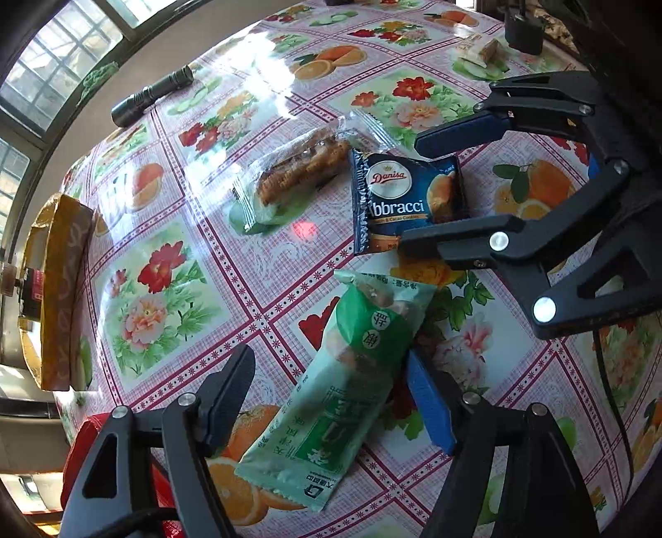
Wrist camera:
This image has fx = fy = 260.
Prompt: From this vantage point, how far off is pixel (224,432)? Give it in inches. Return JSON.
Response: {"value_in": 3}

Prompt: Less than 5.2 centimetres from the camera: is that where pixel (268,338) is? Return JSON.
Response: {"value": false}

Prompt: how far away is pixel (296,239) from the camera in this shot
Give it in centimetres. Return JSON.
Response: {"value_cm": 14}

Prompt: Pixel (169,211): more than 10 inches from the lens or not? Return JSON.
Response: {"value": false}

